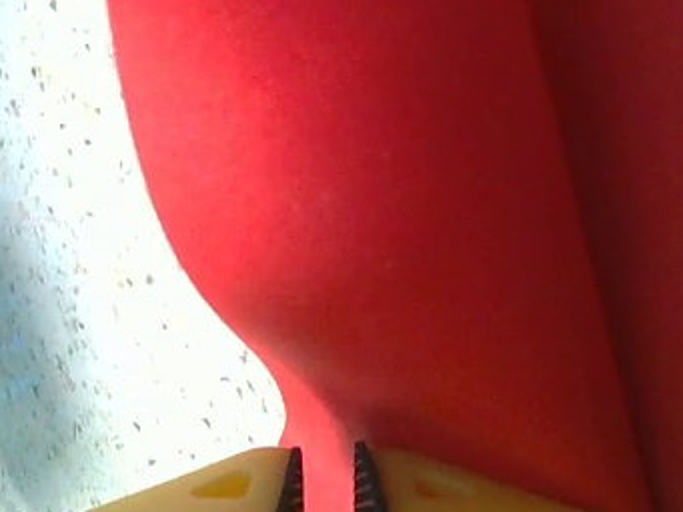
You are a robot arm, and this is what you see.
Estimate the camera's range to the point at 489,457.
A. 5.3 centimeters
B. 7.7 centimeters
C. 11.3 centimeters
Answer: B. 7.7 centimeters
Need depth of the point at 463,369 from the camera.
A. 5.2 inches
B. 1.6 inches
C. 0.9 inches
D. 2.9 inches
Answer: D. 2.9 inches
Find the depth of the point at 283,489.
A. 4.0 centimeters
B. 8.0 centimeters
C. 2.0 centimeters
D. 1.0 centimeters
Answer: B. 8.0 centimeters
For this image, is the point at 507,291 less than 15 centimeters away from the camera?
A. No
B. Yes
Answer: B. Yes
